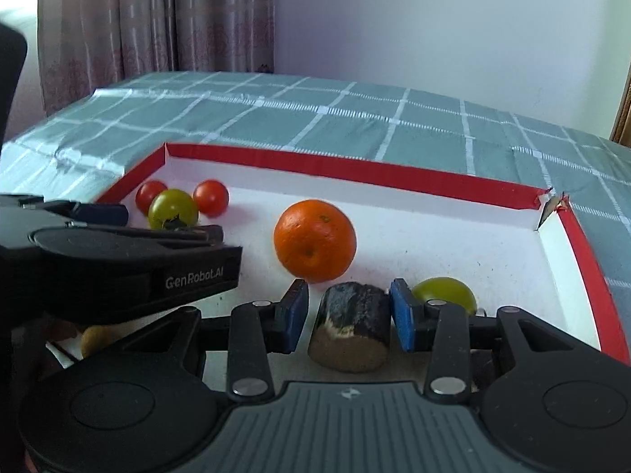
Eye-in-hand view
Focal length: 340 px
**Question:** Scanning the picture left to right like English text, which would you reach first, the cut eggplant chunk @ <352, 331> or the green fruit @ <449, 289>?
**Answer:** the cut eggplant chunk

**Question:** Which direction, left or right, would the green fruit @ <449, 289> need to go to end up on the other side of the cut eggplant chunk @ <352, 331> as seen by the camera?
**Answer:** left

